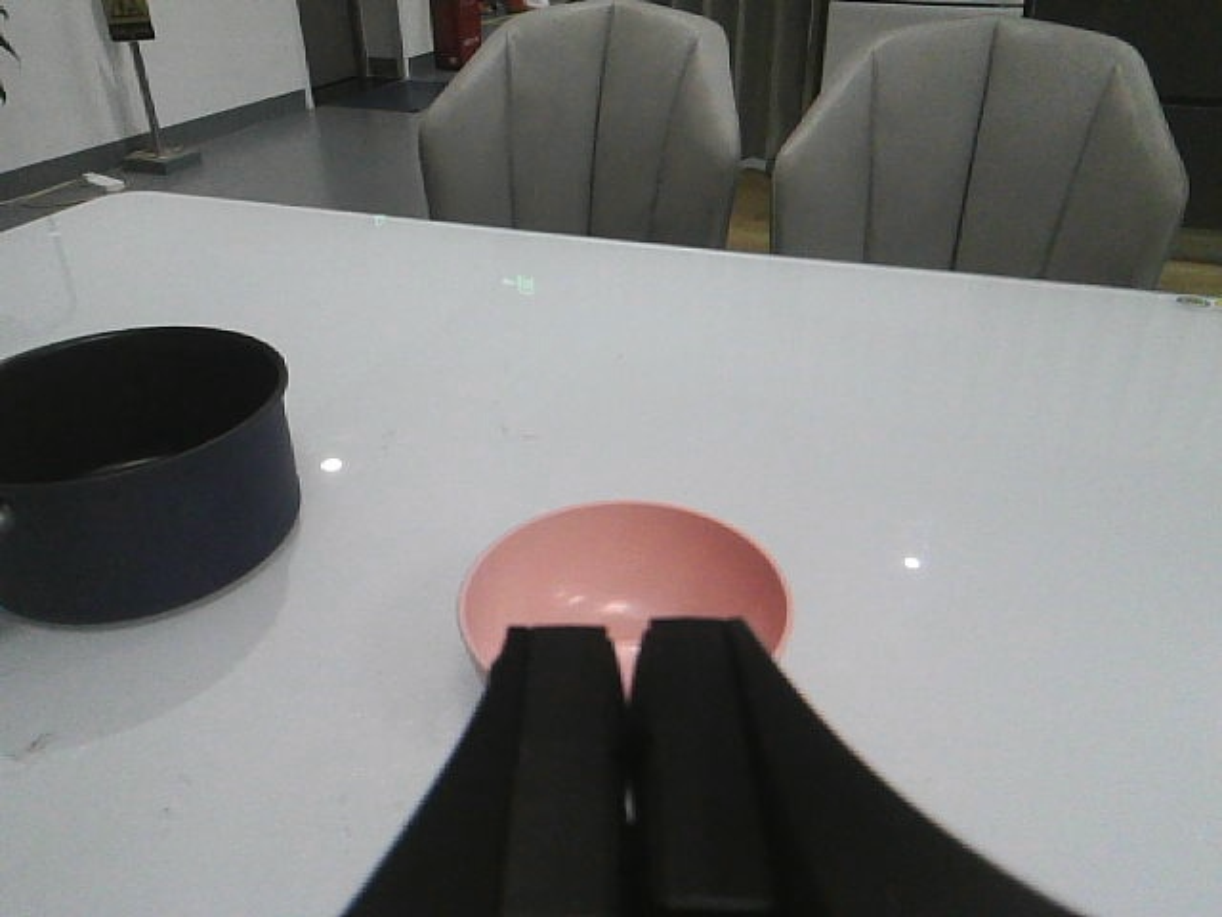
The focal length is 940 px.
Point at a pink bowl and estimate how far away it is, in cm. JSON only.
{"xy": [600, 564], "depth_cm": 43.3}
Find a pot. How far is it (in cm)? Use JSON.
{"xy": [149, 488], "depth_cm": 41.6}
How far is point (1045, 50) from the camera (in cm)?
117.2
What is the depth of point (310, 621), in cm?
45.2
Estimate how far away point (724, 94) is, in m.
1.271
